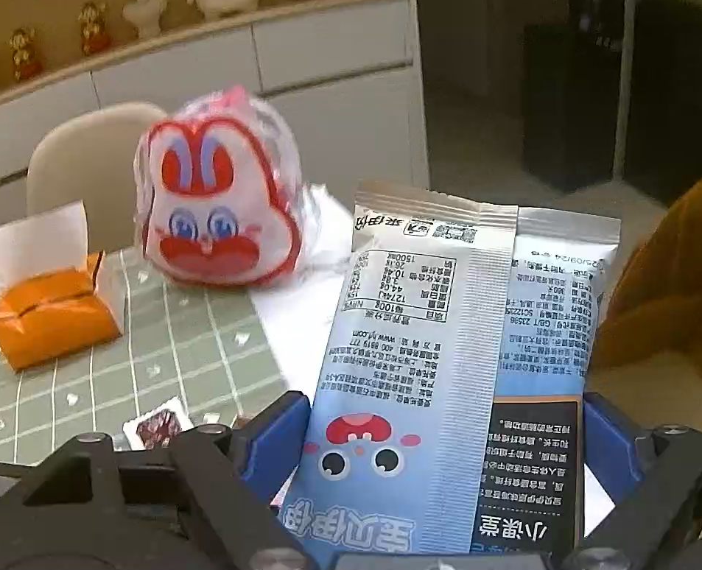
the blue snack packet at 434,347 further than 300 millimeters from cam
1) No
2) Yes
1)
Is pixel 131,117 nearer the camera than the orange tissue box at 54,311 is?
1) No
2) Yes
1)
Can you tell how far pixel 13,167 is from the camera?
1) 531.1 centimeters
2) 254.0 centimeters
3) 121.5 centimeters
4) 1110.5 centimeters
3)
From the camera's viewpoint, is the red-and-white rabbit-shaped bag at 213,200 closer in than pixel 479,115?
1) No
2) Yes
2)
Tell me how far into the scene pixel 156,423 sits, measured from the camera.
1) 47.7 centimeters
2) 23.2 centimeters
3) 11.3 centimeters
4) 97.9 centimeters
1)
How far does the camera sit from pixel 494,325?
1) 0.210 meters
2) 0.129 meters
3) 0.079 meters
2)
